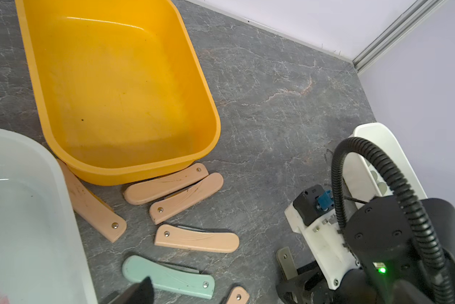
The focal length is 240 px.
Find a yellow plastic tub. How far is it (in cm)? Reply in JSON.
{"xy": [129, 116], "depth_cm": 30.9}
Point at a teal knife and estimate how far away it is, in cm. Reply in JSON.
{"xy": [185, 283], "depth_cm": 26.3}
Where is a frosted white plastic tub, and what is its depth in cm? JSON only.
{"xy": [3, 290], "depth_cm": 19.8}
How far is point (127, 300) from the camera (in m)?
0.08
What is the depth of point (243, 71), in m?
0.46
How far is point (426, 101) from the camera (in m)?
0.64
